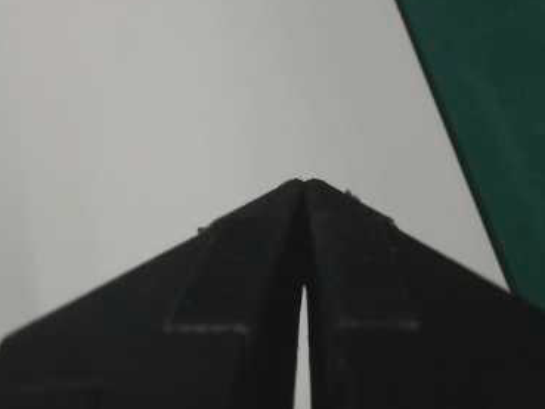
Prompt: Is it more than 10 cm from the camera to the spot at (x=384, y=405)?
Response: no

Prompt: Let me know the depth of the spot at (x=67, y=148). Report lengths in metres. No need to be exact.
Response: 0.36 m

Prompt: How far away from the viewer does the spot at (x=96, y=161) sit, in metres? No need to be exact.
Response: 0.36 m

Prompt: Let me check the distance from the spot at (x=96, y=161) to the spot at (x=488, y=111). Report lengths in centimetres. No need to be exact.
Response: 18 cm

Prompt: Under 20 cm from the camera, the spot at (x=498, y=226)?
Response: no

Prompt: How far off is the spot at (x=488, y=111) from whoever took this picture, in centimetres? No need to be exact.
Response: 43 cm

